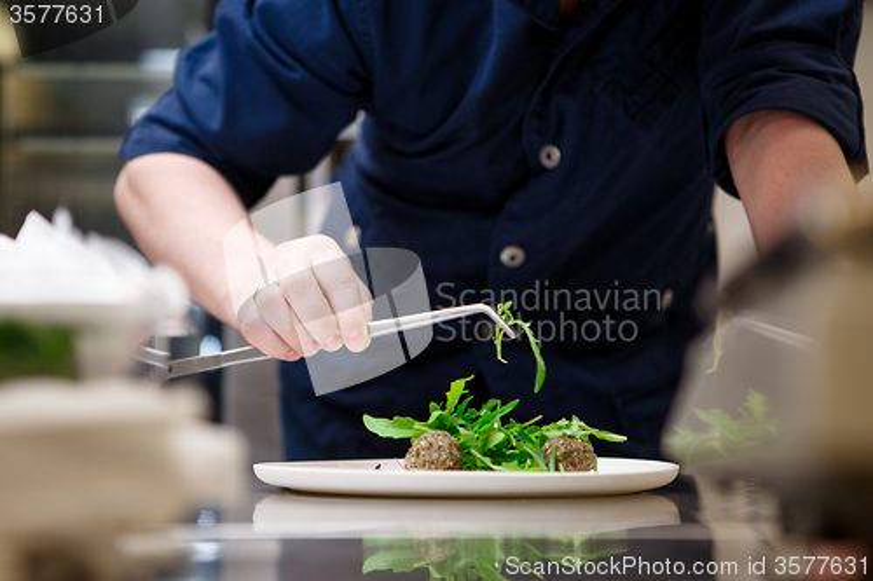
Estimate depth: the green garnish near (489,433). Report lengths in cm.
About 90.1 centimeters from the camera.
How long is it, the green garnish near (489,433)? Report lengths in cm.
21.4 centimeters end to end.
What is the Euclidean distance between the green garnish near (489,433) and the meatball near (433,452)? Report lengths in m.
The distance is about 0.061 meters.
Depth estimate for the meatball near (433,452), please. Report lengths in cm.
I'd say 86.3 centimeters.
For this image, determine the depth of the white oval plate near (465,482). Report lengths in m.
It's about 0.742 meters away.
